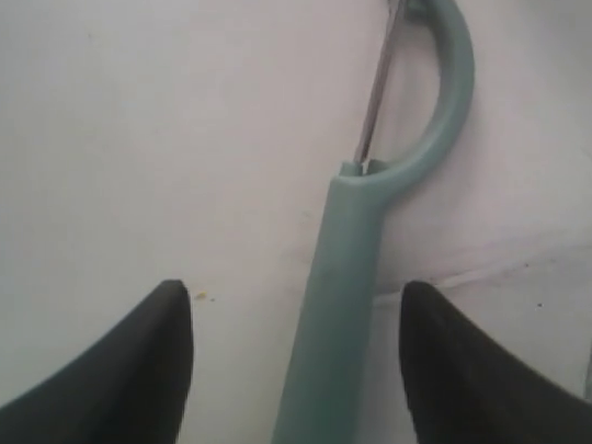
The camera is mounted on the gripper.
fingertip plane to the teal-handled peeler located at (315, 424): 0.014 meters.
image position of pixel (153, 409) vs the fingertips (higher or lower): Lower.
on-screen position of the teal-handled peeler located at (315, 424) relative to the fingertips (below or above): Below.
